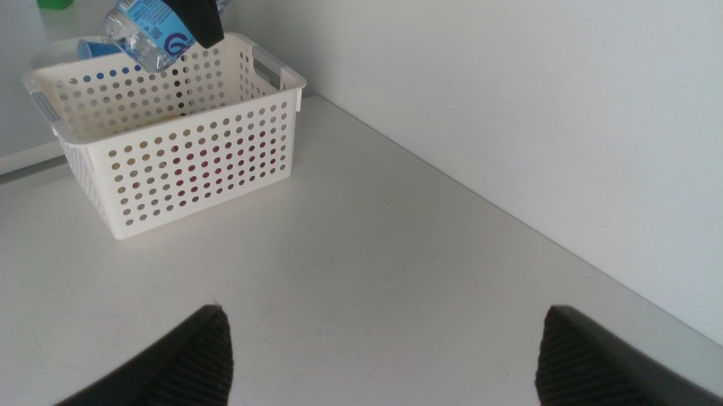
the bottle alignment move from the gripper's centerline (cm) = left 18.9; up 6.4
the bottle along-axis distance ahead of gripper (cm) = 35.0
